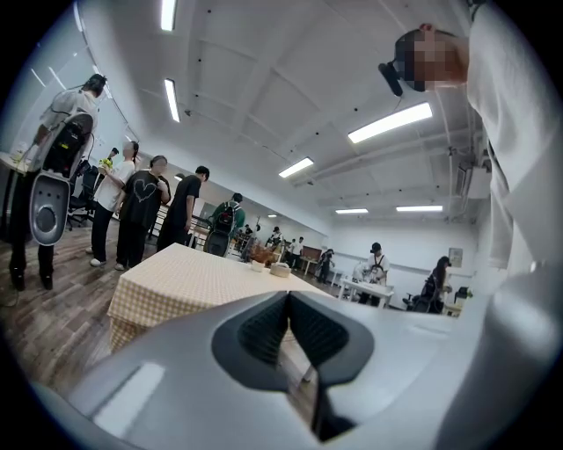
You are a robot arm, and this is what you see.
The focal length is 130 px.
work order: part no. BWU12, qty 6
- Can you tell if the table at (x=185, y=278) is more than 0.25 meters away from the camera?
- yep
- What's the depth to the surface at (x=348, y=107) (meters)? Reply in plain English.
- 1.79 meters from the camera.
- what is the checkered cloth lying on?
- it's draped over the table in front of the gripper.
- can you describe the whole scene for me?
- it's a fisheye view of a big bright room with a wood-look floor, white walls and strip lights on the ceiling. a dark-jawed gripper is at the bottom, in front of a table with a checkered cloth. several people are standing around, some wearing gear on their heads or backs, and there are more tables further back.
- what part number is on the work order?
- BWU12
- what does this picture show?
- a gripper's wide-angle view of a busy indoor workspace with people standing around and a cloth-covered table in front.
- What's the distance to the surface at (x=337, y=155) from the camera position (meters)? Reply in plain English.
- Estimated at 2.98 meters.
